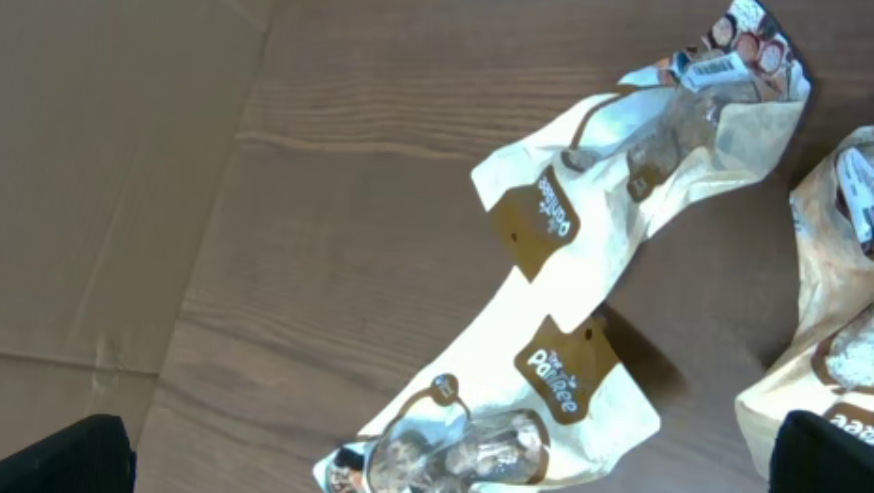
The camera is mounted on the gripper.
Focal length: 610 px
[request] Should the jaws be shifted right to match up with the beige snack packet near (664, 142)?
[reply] yes
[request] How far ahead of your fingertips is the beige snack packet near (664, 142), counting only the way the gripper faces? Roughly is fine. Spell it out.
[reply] thirty centimetres
